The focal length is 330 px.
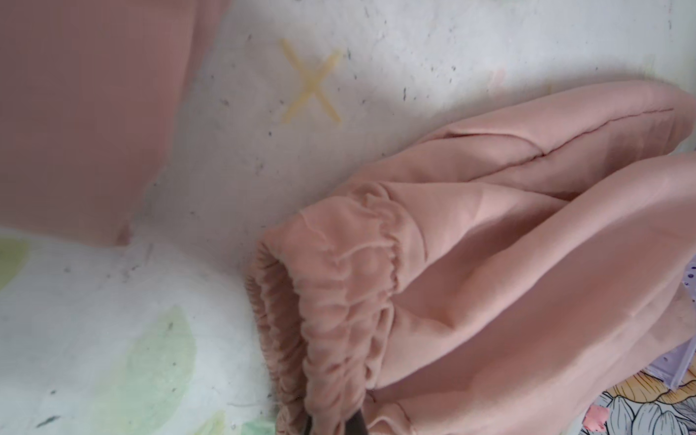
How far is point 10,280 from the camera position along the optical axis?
7.9 centimetres

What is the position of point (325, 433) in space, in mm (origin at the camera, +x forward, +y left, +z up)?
(74, 5, -46)

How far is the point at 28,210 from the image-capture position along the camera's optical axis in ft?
0.197

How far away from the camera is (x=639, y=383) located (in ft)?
2.214

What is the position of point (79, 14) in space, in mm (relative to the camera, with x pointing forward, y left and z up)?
(52, 43, 30)

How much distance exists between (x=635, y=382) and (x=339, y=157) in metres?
0.862

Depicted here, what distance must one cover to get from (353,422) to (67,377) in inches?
3.31

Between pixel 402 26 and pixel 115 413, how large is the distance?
165 millimetres

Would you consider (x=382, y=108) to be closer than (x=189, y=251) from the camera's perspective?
No

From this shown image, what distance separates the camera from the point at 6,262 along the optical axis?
78 mm

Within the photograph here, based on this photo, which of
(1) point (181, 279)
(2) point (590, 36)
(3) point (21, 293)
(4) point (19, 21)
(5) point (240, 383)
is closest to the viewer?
(4) point (19, 21)

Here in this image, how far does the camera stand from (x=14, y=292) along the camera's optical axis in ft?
0.264

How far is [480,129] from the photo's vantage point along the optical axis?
6.53 inches

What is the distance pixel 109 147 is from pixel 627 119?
1.057ft

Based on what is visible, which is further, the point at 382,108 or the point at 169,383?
the point at 382,108

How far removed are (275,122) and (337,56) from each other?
3.3cm

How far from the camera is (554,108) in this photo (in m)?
0.198

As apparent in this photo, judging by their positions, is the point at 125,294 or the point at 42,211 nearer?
the point at 42,211

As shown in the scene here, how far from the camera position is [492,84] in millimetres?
180

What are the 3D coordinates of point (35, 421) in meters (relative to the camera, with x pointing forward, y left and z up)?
(0.090, 0.090, -0.055)

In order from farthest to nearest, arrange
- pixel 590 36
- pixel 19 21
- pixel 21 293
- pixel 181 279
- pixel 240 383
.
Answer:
pixel 590 36
pixel 240 383
pixel 181 279
pixel 21 293
pixel 19 21

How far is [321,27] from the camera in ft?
0.376
